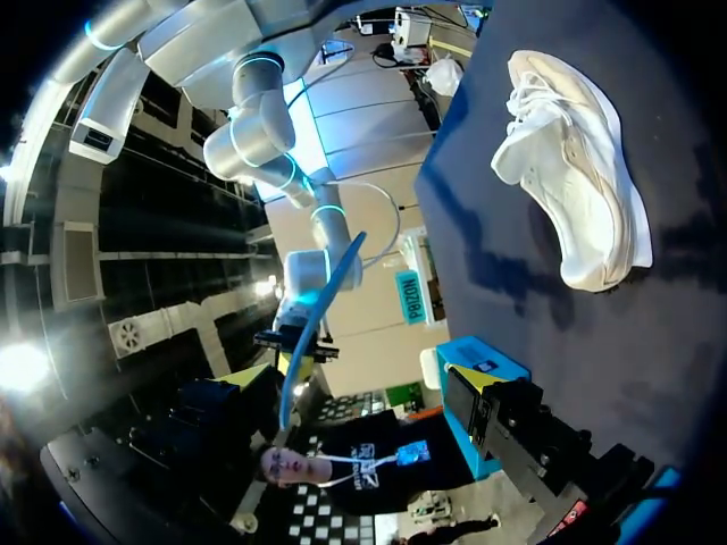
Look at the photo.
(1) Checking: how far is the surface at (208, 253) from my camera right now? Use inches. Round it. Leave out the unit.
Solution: 201
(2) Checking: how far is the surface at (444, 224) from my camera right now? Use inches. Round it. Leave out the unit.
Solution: 31
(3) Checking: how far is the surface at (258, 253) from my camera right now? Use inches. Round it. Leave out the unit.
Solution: 272
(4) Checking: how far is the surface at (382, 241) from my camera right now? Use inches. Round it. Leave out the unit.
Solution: 88
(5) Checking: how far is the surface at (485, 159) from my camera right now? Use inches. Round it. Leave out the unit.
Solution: 16
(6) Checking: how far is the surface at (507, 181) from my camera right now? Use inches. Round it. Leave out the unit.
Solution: 7
